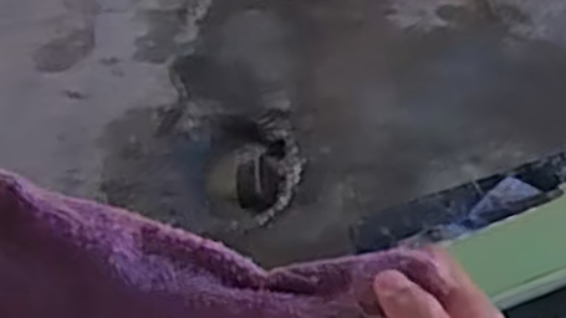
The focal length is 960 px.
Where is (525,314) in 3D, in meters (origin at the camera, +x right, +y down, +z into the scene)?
(0.232, 0.149, 0.893)

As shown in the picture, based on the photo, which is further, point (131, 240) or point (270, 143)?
point (270, 143)

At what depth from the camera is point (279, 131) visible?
201.5 centimetres

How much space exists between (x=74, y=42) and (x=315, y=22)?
0.551 m

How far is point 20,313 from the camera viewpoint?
0.502 meters

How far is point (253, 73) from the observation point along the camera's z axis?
6.746ft

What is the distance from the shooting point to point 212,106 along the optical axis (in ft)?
6.702

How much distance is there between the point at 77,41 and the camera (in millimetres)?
2219

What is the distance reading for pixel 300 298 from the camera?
45.8 centimetres

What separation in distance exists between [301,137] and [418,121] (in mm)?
246

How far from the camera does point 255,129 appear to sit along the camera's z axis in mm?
2029

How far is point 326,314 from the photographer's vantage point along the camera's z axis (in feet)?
1.478

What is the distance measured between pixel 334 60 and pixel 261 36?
0.164m

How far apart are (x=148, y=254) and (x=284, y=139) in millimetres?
1521

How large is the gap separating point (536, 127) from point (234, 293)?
1586 millimetres

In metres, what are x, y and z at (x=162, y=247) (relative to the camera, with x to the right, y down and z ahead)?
(-0.061, 0.045, 0.489)

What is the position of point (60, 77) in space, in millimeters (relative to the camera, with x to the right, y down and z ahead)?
(-474, -172, 2113)

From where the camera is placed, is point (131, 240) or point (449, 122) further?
point (449, 122)

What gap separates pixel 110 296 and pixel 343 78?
1.610 m

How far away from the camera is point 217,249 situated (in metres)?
0.482
